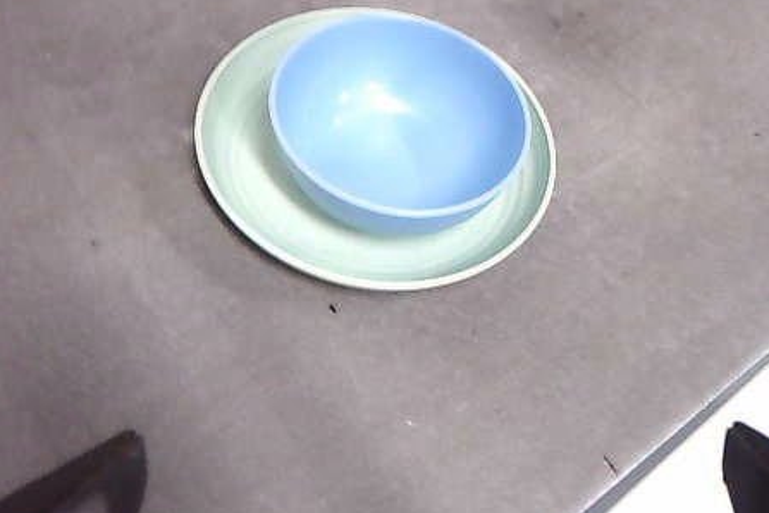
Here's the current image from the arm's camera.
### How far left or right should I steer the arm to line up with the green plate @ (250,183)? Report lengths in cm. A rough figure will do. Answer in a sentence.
Taken left-right from the claw, the green plate @ (250,183) is located 10 cm left.

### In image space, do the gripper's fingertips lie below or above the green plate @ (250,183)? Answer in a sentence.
In the photo, the gripper's fingertips are below the green plate @ (250,183).

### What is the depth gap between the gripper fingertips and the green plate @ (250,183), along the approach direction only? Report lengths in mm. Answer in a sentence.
The gripper's remaining advance to be level with the green plate @ (250,183) is 309 mm.

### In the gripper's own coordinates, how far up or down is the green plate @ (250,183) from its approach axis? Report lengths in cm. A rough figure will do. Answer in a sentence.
The up/down offset of the green plate @ (250,183) from the tool axis, in the end effector's frame, is 4 cm down.

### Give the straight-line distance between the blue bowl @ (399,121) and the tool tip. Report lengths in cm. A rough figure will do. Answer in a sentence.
Measured from the fingertips, the blue bowl @ (399,121) is 36 cm away.

